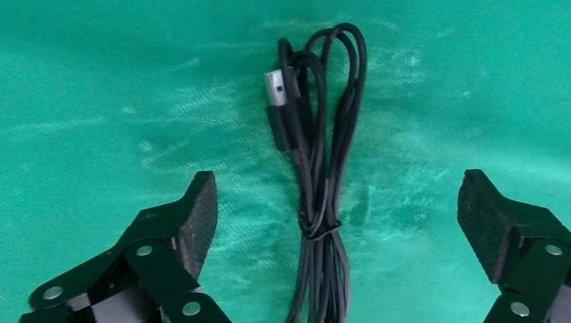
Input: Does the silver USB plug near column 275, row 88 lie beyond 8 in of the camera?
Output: No.
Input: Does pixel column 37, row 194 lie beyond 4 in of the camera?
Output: Yes.
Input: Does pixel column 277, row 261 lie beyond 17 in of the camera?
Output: No.
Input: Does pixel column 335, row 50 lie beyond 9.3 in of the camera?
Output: No.
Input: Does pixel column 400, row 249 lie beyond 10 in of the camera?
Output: No.
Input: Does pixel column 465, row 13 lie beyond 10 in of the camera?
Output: No.
